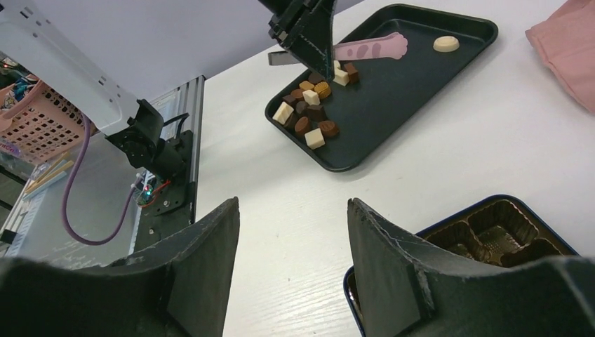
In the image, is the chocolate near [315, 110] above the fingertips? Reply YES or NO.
YES.
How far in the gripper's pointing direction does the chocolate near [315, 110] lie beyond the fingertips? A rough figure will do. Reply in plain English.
Still 31 centimeters.
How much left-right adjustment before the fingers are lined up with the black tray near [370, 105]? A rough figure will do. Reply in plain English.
Estimate: 12 centimeters to the right.
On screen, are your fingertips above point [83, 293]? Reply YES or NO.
YES.
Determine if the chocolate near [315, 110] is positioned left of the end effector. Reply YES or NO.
NO
